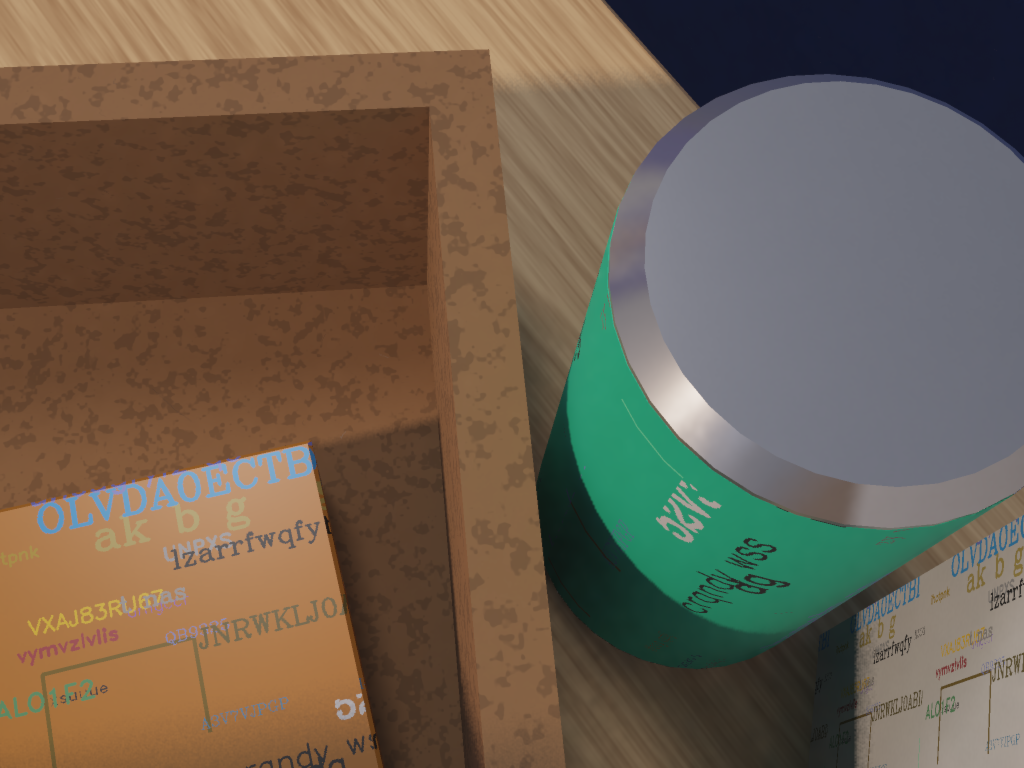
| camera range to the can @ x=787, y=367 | 15.4 cm |
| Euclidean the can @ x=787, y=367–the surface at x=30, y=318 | 18.8 cm |
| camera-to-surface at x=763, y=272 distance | 15.9 cm |
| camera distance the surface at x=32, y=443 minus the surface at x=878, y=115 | 9.7 cm |
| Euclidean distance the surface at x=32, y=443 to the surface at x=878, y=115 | 18.8 cm |
